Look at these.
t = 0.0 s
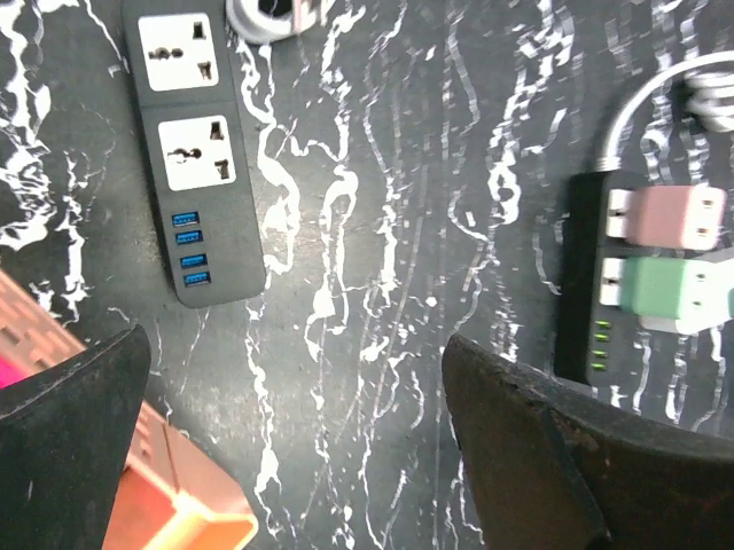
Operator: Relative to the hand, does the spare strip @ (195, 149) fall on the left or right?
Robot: Left
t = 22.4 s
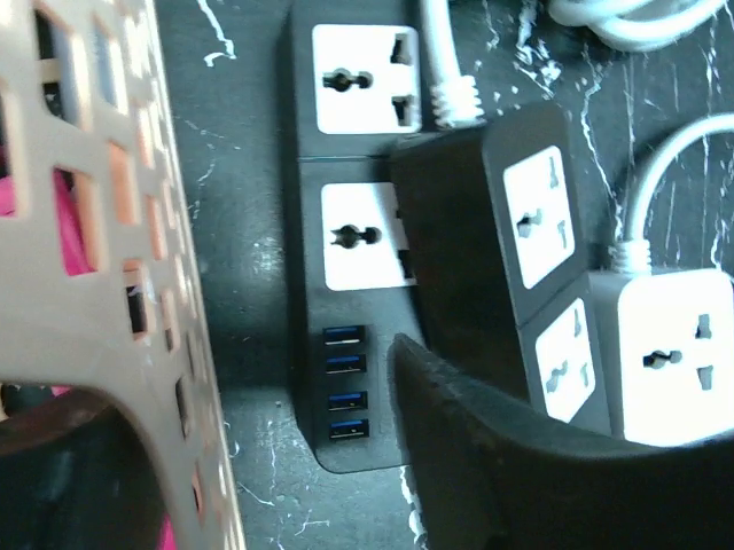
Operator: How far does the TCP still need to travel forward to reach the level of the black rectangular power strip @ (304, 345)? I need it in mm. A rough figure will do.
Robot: 6 mm
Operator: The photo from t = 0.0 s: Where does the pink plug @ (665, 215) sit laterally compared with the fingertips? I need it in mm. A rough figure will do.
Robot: Right: 246 mm
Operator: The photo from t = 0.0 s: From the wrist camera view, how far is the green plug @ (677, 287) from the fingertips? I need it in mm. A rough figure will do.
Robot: 305 mm
